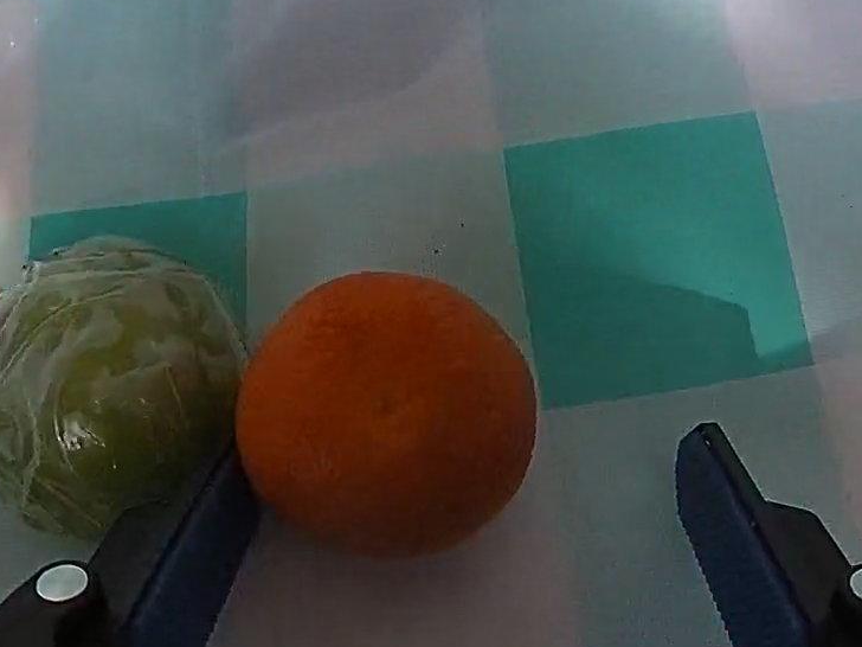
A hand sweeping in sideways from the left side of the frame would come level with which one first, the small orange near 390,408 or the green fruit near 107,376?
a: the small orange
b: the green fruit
b
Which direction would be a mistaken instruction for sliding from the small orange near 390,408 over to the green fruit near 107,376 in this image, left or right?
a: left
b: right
b
